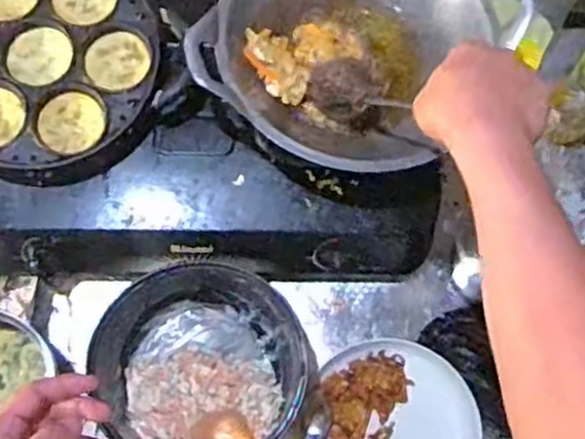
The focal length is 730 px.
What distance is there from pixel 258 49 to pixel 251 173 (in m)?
0.145

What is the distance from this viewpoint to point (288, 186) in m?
0.872

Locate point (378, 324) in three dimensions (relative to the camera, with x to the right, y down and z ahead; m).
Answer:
(0.112, 0.136, 0.947)

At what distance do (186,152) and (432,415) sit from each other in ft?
1.462

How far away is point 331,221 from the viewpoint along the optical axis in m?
0.865

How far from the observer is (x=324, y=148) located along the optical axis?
0.843 metres

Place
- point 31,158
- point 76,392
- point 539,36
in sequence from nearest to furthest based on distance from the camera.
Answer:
point 76,392 < point 31,158 < point 539,36

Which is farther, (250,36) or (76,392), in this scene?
(250,36)

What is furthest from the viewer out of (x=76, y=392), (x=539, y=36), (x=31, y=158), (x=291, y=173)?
(x=539, y=36)

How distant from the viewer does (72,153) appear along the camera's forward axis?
0.810 metres

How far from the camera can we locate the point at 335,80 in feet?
2.825

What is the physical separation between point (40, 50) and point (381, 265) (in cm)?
48.5

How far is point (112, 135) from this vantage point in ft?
2.685

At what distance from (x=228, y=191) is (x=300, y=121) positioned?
11.8 centimetres

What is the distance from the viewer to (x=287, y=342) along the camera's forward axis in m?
0.893

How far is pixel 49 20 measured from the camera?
85.0 cm

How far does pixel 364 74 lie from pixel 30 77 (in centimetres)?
39.1

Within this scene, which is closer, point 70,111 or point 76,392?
point 76,392

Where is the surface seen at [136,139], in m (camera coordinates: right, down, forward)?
(-0.186, -0.096, 0.860)

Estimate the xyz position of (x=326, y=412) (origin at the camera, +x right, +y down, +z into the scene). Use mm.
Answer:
(41, 234, 880)

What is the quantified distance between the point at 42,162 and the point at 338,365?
0.429m

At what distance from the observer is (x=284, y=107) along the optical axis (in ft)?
2.736

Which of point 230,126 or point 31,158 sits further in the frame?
point 230,126
